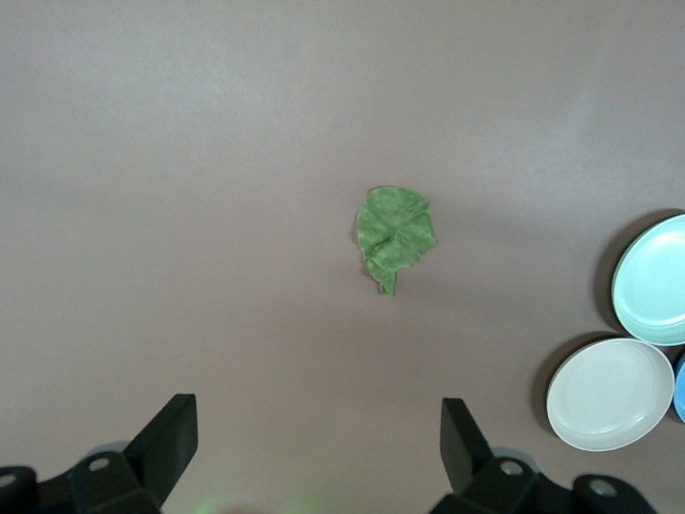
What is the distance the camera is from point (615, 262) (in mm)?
599

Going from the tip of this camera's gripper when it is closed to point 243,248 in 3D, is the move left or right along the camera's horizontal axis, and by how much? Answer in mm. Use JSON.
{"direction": "left", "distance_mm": 130}

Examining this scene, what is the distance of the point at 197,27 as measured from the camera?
19.39 inches

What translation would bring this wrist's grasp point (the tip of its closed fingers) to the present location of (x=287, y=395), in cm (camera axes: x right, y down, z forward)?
(-7.9, 14.2, 46.8)

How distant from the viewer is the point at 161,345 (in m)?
0.601

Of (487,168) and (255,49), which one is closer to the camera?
(255,49)

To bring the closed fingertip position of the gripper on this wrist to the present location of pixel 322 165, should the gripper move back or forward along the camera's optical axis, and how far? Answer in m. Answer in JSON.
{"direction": "forward", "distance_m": 0.379}

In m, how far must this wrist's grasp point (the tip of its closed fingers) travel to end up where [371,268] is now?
0.413

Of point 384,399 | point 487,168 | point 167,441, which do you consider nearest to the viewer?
point 167,441

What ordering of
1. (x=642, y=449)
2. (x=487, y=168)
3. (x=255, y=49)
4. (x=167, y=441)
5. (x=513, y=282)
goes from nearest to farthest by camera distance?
(x=167, y=441) < (x=255, y=49) < (x=487, y=168) < (x=513, y=282) < (x=642, y=449)

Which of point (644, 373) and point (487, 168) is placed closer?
point (487, 168)

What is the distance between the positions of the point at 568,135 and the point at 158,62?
1.742 feet

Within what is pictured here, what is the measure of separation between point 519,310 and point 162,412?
22.50 inches

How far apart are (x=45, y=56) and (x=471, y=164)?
0.543m

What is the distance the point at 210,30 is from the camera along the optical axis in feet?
1.620

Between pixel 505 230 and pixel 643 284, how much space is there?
0.224 m

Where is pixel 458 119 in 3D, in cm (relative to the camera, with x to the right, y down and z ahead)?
(14.6, -18.4, 53.5)

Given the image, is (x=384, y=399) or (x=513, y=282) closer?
(x=513, y=282)

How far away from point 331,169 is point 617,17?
1.317 ft

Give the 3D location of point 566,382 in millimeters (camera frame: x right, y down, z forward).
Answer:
(340, 186, 633)

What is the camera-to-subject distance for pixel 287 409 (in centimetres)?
63.9

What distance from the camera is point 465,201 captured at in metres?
0.564

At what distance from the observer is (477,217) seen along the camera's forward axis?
0.571 metres

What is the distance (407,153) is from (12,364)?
0.639 m

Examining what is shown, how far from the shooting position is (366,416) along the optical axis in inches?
25.54

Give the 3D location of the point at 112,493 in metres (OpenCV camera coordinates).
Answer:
(-0.056, 0.056, 0.099)

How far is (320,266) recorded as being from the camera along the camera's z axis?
579 mm
